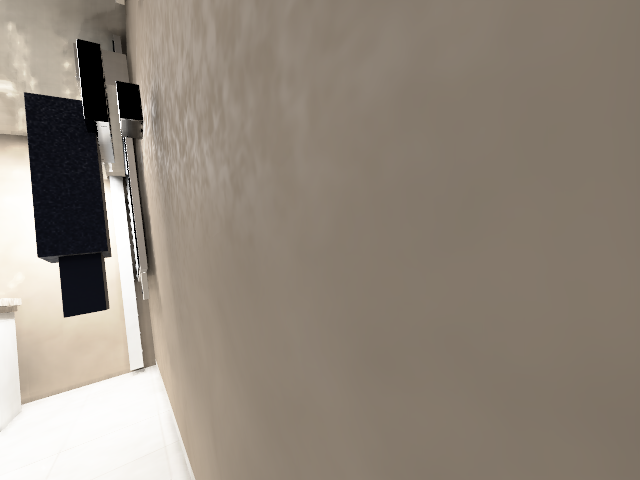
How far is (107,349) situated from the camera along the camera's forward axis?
9.967 feet

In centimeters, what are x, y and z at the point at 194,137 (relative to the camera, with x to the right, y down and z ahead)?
(-24.4, -19.9, 54.4)

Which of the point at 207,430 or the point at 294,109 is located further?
the point at 207,430

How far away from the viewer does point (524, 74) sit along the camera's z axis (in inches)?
3.98

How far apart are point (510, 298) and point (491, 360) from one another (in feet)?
0.10

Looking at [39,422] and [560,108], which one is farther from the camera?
[39,422]

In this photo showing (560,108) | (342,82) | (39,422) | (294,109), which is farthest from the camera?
(39,422)

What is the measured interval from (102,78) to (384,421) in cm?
118.5

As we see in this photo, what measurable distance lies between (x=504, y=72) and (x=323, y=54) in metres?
0.13

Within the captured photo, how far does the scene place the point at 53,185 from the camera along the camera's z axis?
0.83 meters

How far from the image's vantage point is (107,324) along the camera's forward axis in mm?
3074

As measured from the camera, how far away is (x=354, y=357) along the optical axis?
0.648 ft

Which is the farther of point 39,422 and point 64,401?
point 64,401

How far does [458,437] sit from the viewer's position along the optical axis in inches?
5.38

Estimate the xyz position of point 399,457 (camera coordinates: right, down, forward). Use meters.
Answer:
(0.049, 0.133, 0.171)

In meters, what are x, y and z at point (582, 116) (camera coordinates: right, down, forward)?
(0.084, -0.040, 0.090)

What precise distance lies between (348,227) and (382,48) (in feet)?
0.34

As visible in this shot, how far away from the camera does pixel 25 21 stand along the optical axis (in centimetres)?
182.8

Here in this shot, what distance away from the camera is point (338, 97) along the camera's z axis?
0.19 metres

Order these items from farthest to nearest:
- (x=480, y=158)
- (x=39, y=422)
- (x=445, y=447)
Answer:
(x=39, y=422)
(x=445, y=447)
(x=480, y=158)

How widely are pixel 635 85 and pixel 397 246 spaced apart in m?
0.10

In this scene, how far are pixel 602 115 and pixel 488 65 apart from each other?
44 mm

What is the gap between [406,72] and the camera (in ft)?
0.46
